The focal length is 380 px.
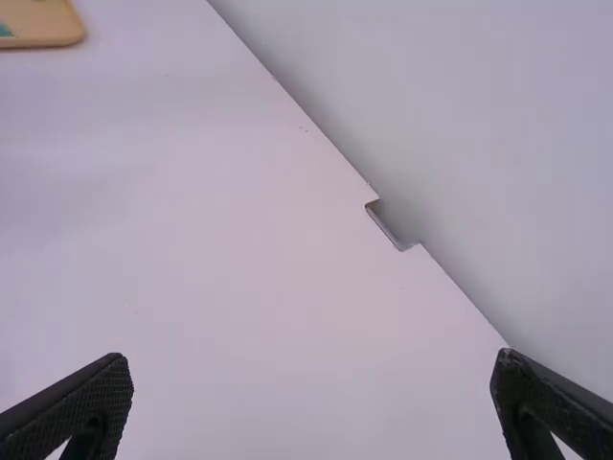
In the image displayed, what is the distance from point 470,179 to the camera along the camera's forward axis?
0.36m

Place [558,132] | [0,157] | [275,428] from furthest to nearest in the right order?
[0,157] → [558,132] → [275,428]

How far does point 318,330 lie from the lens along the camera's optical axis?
306mm

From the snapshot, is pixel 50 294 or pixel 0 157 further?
pixel 0 157

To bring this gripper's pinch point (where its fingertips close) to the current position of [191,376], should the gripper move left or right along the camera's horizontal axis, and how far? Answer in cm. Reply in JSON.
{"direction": "left", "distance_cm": 8.1}

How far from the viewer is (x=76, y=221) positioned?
29.8 cm

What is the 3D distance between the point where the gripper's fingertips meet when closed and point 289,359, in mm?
200

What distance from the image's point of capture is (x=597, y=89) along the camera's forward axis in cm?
25.9

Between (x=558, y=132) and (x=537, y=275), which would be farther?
(x=537, y=275)

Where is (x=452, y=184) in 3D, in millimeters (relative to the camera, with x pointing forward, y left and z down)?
(374, -145, -50)

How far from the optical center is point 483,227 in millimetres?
362

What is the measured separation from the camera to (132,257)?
0.29 m

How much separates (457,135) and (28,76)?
16.84 inches

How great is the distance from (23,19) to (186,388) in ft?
1.46

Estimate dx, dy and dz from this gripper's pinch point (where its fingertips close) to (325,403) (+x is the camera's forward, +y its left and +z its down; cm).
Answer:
(17.9, -1.2, 8.9)

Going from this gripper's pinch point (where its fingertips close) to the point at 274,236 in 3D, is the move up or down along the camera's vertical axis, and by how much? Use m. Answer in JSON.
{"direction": "up", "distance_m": 0.033}

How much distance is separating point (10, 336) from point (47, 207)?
107mm

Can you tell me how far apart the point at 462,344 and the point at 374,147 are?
0.769ft

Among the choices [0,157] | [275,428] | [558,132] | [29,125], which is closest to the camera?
[275,428]

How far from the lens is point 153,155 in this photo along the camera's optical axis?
0.36 m

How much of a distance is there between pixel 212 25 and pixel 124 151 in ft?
0.95

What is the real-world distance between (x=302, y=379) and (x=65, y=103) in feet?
1.13

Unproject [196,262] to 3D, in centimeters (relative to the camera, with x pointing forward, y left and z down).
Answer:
(31.0, 9.1, 2.3)

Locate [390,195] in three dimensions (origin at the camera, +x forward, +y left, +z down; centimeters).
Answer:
(44.2, -9.7, -4.5)

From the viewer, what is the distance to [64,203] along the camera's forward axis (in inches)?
11.97

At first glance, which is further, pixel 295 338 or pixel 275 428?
pixel 295 338

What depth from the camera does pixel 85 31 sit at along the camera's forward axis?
43.8 cm
